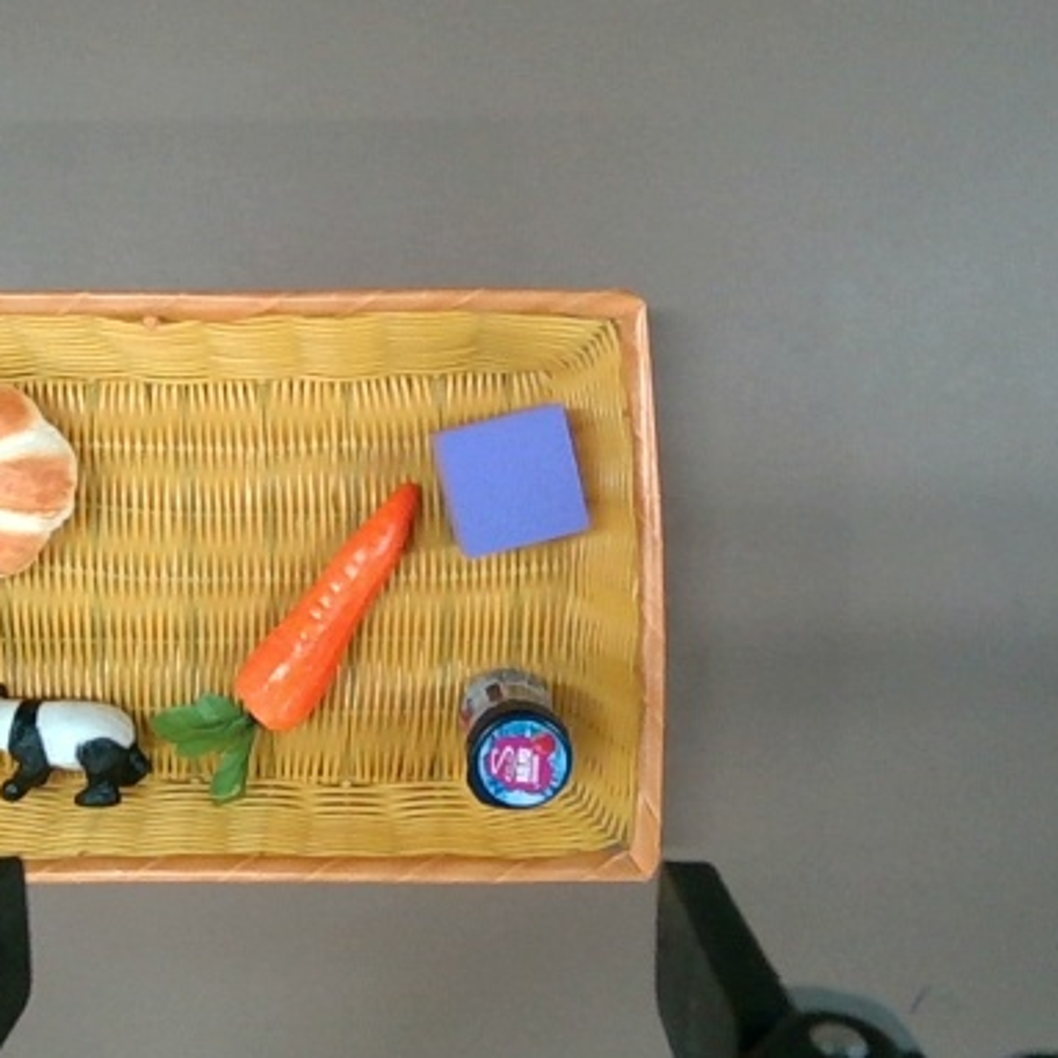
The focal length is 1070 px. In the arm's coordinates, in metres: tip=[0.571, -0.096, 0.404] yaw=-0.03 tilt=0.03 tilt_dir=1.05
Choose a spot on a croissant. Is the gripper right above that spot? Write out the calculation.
Croissant: pixel (9, 454)
Where the gripper would land: (379, 598)
Offset right in the picture ≈ -0.174 m
Offset up in the picture ≈ 0.077 m
Picture right, in the arm's axes = (cos(yaw), sin(yaw)) = (cos(-0.03), sin(-0.03)) = (1.000, -0.030)
Picture up, in the arm's axes = (-sin(yaw), cos(yaw)) = (0.030, 1.000)
Move = offset right × picture right + offset up × picture up = -0.174 × (1.000, -0.030) + 0.077 × (0.030, 1.000) = (-0.172, 0.082) m
New position = tip + move = (0.571, -0.096) + (-0.172, 0.082) = (0.399, -0.014) m
Distance to move = √((-0.172)² + 0.082²) = 0.191 m
Lined up (within 0.02 m)? 0.191 ≥ 0.02, so no
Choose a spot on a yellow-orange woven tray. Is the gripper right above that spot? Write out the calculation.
Yellow-orange woven tray: pixel (238, 426)
Where the gripper would land: (379, 598)
Offset right in the picture ≈ -0.072 m
Offset up in the picture ≈ 0.089 m
Picture right, in the arm's axes = (cos(yaw), sin(yaw)) = (cos(-0.03), sin(-0.03)) = (1.000, -0.030)
Picture up, in the arm's axes = (-sin(yaw), cos(yaw)) = (0.030, 1.000)
Move = offset right × picture right + offset up × picture up = -0.072 × (1.000, -0.030) + 0.089 × (0.030, 1.000) = (-0.069, 0.091) m
New position = tip + move = (0.571, -0.096) + (-0.069, 0.091) = (0.502, -0.005) m
Distance to move = √((-0.069)² + 0.091²) = 0.114 m
Lined up (within 0.02 m)? 0.114 ≥ 0.02, so no
